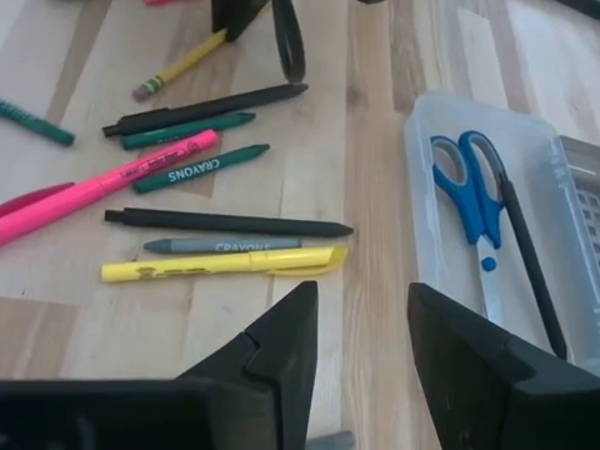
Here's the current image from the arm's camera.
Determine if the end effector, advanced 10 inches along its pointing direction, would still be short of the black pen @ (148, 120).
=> No
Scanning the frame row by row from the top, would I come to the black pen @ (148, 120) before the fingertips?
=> Yes
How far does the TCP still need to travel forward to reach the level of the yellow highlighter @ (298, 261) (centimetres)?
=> 12.2 centimetres
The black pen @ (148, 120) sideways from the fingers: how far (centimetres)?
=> Left by 12.0 centimetres
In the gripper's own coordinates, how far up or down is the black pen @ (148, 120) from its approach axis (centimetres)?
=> Up by 3.0 centimetres
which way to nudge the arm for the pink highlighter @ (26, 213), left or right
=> Left
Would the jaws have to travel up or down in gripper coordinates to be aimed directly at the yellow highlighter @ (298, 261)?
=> Down
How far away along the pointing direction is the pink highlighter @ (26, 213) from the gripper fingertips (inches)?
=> 3.6 inches
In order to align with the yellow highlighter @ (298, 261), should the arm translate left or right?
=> Left
